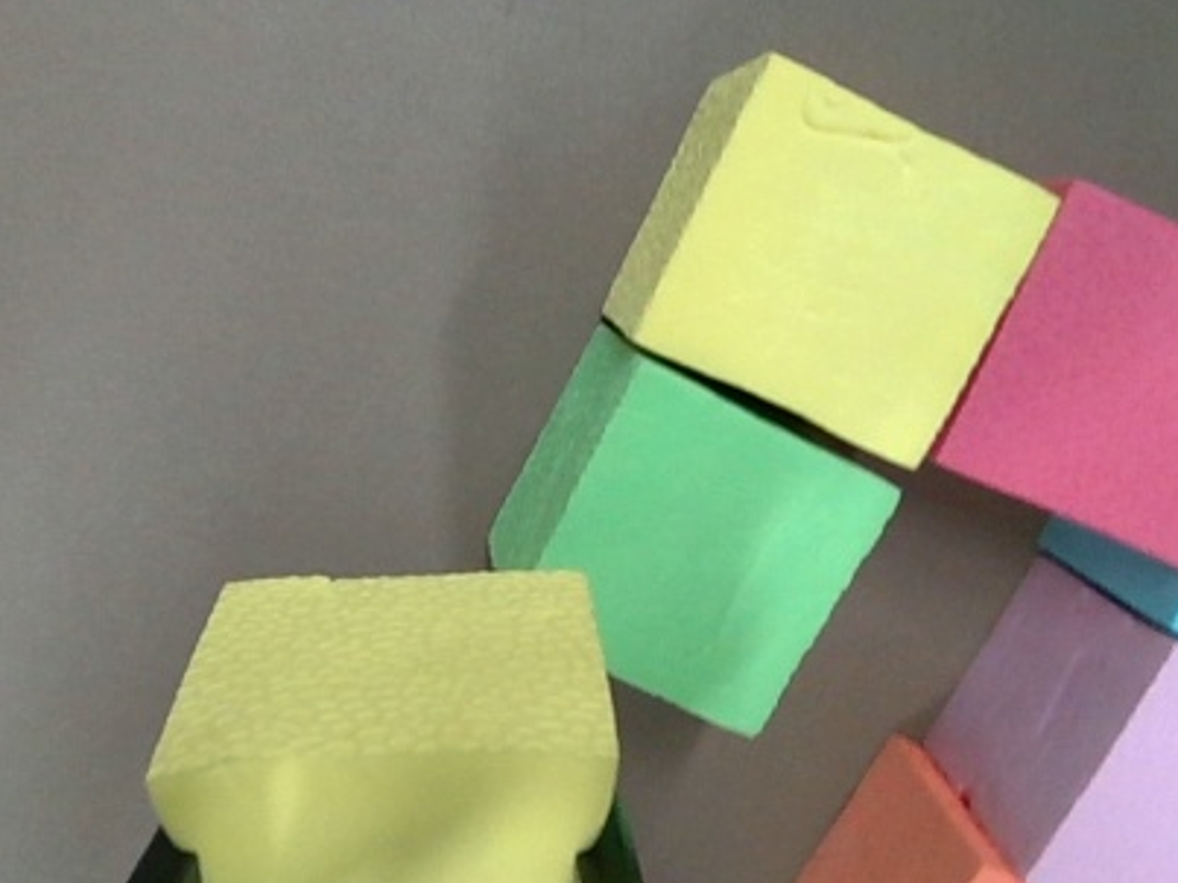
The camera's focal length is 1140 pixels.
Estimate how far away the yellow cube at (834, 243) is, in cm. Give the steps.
Real size ≈ 5.6 cm
Edge pixels: (758, 395), (898, 118)
Apparent size = √((898 − 758)² + (395 − 118)²) = 310 px
Distance from the camera = focal length × real size / apparent size = 1140 × 5.6 / 310 = 20.6 cm
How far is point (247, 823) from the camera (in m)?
0.133
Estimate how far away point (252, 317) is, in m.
0.278
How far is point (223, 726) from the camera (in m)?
0.140
